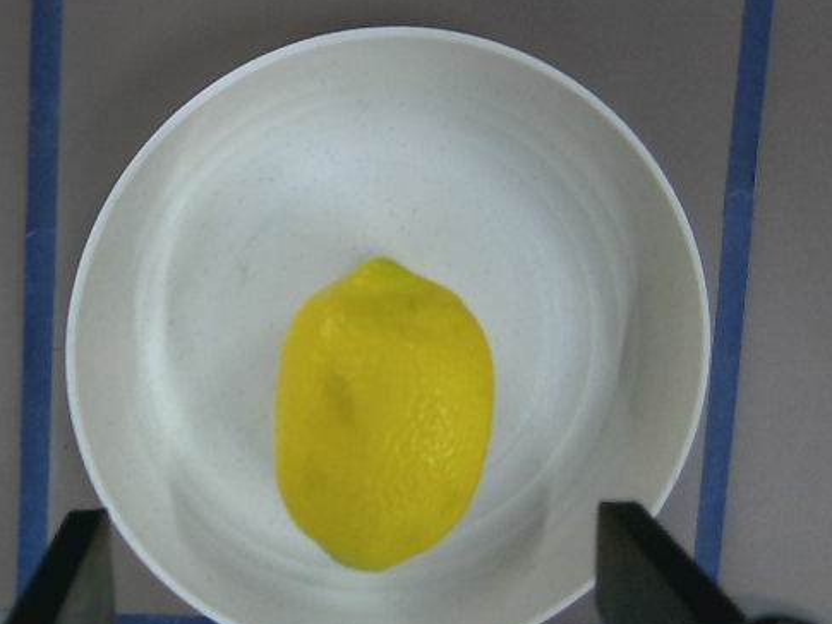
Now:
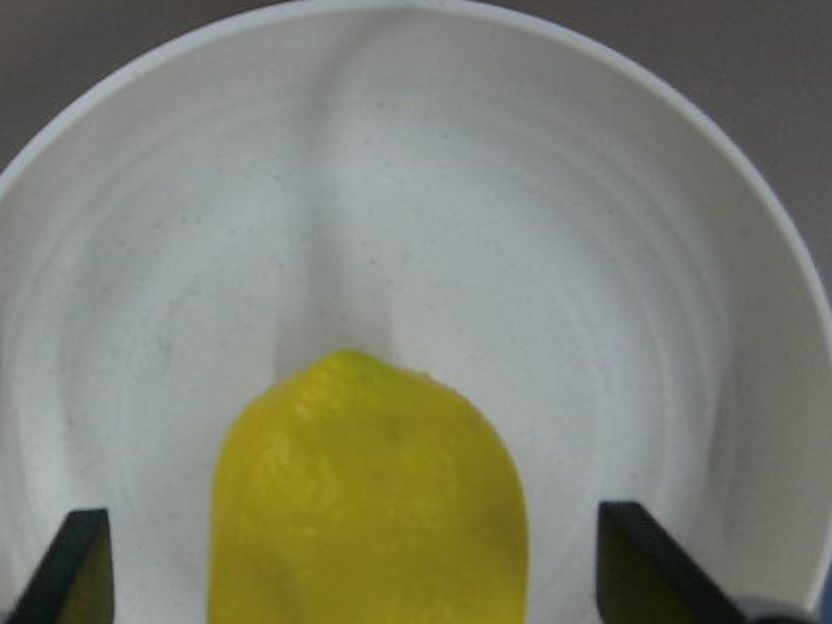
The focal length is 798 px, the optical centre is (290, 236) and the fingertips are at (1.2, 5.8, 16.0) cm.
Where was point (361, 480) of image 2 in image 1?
[392, 331]
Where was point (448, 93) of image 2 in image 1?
[449, 97]
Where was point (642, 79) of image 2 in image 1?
[578, 93]
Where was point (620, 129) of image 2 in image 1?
[564, 126]
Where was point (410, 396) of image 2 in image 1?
[423, 286]
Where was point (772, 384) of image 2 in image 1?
[663, 307]
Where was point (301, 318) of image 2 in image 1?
[339, 251]
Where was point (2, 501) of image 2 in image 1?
[123, 375]
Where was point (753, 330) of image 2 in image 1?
[651, 269]
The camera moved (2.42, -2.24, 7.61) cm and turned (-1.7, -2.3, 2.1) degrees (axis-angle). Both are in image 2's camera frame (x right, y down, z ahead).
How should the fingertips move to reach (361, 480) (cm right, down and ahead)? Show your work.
Same point in image 1: (392, 331)
Lens distortion: small
Corrected for the turn = (392, 331) rotated by (1.7, 2.3, -2.1) degrees = (427, 303)
Parallax in y = 303 - 480 = -177 px
Pixels from centre = 303 - 236 = 67 px
Depth = (focal length · move down - pixels from centre · move ahead) / parallax = (798 · (-2.24) - 67 · 7.61) / (-177) = (-1787.52 - 509.87) / (-177) = -2297.39 / (-177) = 13.0 cm
Right of the camera = (x - centre x) · depth / focal length = (361 - 290) · 13.0 / 798 = 1.2 cm
Down from the camera = (y - centre y) · depth / focal length = (480 - 236) · 13.0 / 798 = 4.0 cm
Offset = (right, down, depth) - fingertips = (1.2, 4.0, 13.0) - (1.2, 5.8, 16.0) = (0.0, -1.8, -3.0) cm
Between the fingers? no
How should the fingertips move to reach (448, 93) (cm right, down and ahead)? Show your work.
Same point in image 1: (449, 97)
Lens distortion: small
Corrected for the turn = (449, 97) rotated by (1.7, 2.3, -2.1) degrees = (478, 65)
Parallax in x = 478 - 448 = 30 px
Pixels from centre = 478 - 290 = 188 px
Depth = (focal length · move right - pixels from centre · move ahead) / parallax = (798 · 2.42 - 188 · 7.61) / 30 = (1931.16 - 1430.68) / 30 = 500.48 / 30 = 16.7 cm
Right of the camera = (x - centre x) · depth / focal length = (448 - 290) · 16.7 / 798 = 3.3 cm
Down from the camera = (y - centre y) · depth / focal length = (93 - 236) · 16.7 / 798 = -3.0 cm
Offset = (right, down, depth) - fingertips = (3.3, -3.0, 16.7) - (1.2, 5.8, 16.0) = (2.1, -8.8, 0.7) cm
Between the fingers? no
